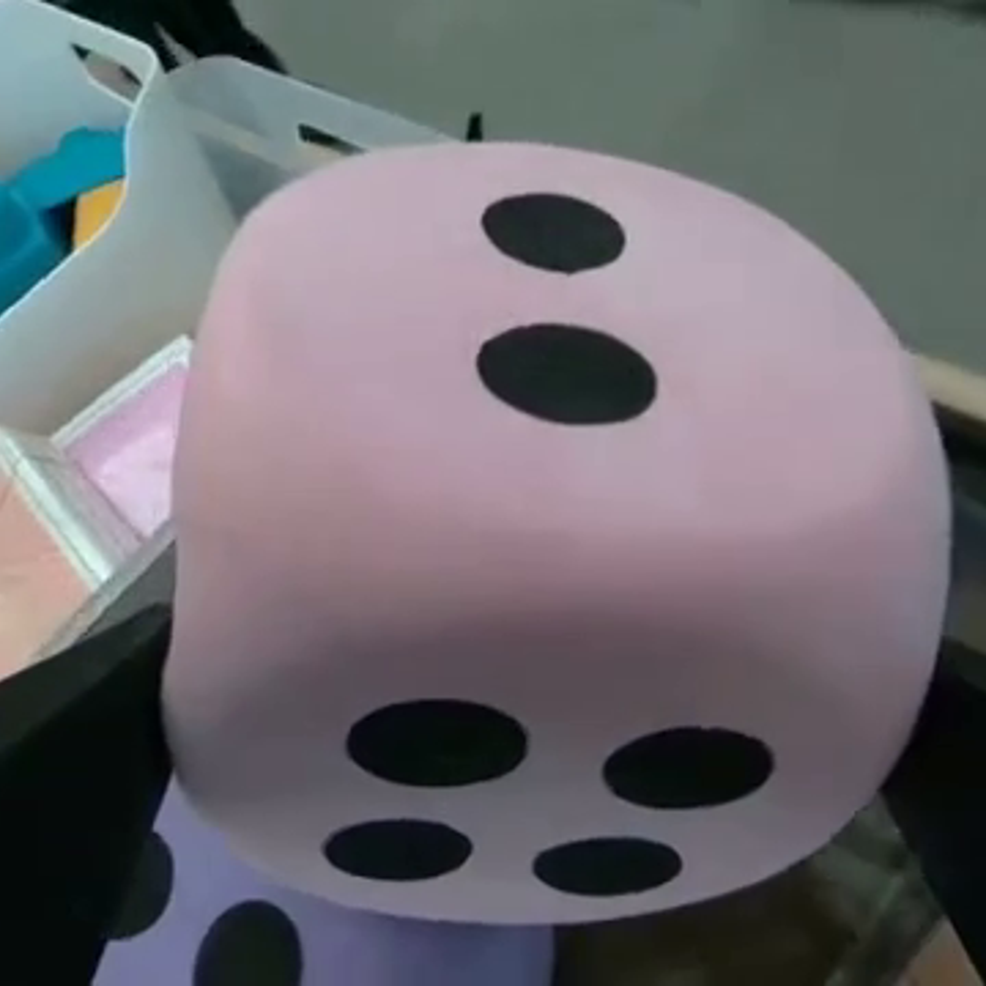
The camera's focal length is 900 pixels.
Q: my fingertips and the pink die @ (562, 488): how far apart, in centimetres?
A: Something like 4.6 centimetres.
